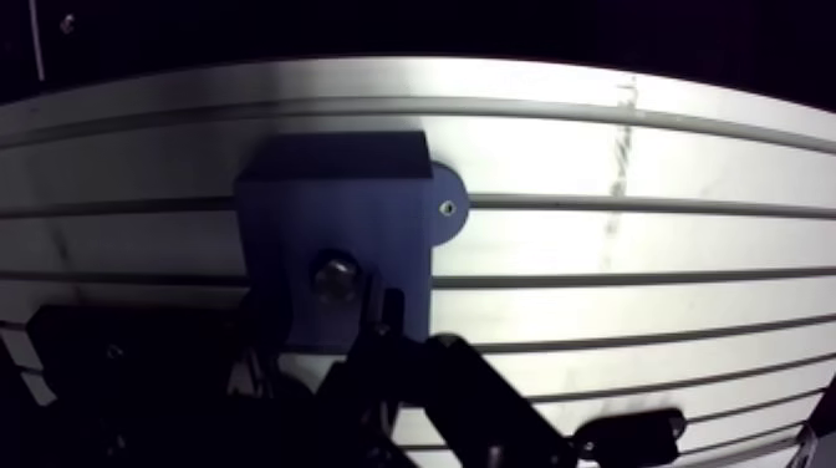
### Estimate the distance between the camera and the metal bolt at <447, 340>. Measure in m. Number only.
0.127

